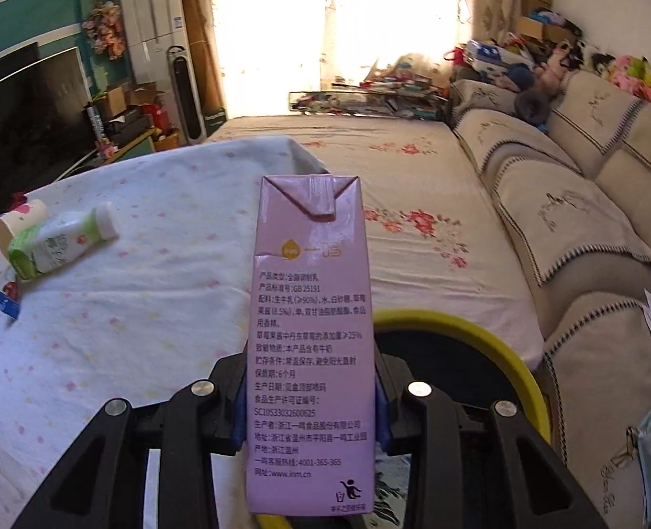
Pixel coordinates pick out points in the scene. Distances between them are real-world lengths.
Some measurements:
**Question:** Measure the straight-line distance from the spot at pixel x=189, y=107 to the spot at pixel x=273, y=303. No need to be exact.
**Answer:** Just about 257 cm.

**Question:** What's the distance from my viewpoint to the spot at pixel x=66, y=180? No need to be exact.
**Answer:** That's 35 cm.

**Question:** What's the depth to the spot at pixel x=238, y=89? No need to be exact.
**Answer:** It's roughly 237 cm from the lens.

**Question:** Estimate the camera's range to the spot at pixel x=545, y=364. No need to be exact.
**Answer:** 61 cm, roughly.

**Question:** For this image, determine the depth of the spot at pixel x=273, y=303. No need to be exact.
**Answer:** Roughly 9 cm.

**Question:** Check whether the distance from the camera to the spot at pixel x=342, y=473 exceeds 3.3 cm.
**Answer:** yes

